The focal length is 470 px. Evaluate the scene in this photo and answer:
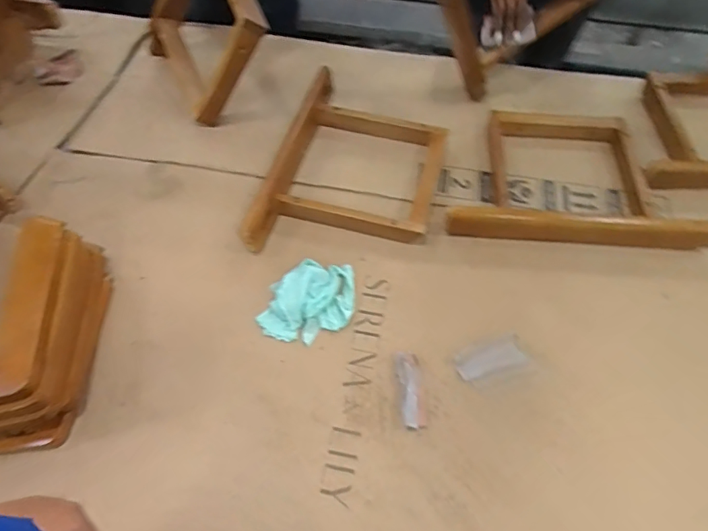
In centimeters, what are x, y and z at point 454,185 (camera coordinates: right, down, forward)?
(20.9, -16.6, 97.5)

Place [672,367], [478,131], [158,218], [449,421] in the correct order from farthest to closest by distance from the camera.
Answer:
[478,131] → [158,218] → [672,367] → [449,421]

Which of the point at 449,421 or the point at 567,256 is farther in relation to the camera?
the point at 567,256

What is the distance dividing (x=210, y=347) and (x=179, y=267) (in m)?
0.181

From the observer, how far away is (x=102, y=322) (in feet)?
2.603

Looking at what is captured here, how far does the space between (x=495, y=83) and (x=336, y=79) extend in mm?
384

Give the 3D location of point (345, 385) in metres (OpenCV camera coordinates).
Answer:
(-0.014, 0.195, 0.764)

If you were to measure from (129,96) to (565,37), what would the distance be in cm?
109.9

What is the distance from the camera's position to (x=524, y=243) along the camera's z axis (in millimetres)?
906

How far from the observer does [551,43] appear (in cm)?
120.4

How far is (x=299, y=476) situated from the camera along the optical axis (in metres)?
0.689

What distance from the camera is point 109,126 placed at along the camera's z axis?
3.647 ft

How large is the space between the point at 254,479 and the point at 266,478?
1.7 cm

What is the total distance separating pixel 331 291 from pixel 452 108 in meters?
0.572

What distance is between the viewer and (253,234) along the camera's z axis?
862mm

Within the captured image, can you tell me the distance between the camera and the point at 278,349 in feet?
2.622

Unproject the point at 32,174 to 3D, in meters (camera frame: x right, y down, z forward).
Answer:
(-0.708, -0.200, 1.033)

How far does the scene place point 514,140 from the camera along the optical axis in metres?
1.004

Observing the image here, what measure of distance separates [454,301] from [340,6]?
1.577 meters

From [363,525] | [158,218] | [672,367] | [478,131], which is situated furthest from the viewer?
[478,131]

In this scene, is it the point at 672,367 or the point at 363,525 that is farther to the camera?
the point at 672,367

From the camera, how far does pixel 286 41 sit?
119.9cm

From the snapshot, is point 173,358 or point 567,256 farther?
point 567,256
